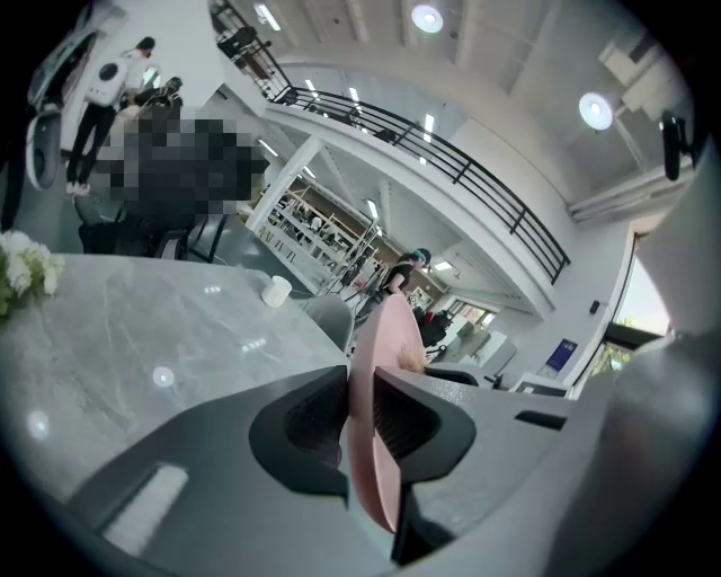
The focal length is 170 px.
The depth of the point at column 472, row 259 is 344.9 cm.
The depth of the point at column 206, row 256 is 153.7 cm.
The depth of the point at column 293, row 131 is 306.5 cm.
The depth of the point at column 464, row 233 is 235.8 cm.
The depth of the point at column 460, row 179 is 246.4 cm.
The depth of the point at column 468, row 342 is 315.4 cm.
